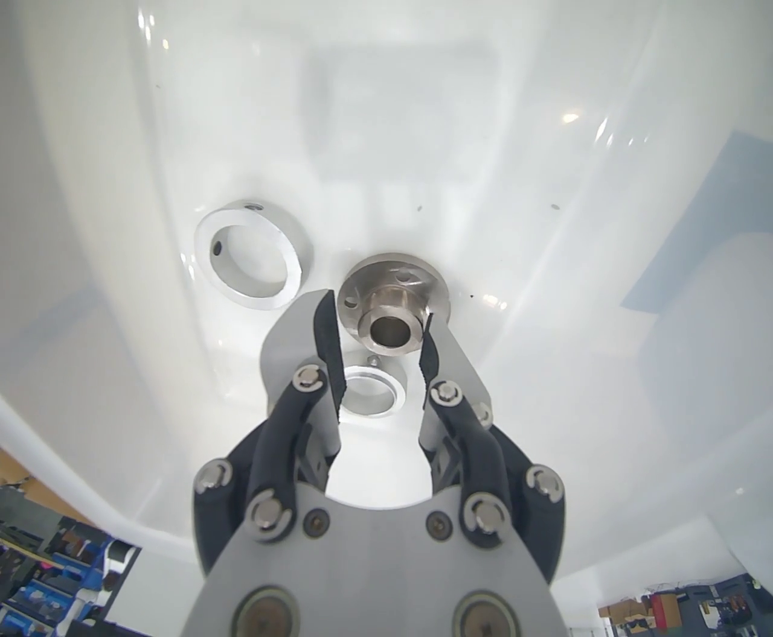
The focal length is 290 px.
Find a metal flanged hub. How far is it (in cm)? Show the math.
Location: (392, 301)
Edges: (356, 339), (428, 264)
Size in the image = √((428 - 356)² + (339 - 264)²) = 104 px
Actual size ≈ 4.8 cm
Depth = focal length × actual size / size in the image = 290 × 4.8 / 104 = 13.4 cm
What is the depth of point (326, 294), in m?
0.12
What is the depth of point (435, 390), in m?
0.09
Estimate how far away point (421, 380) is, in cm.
18.1
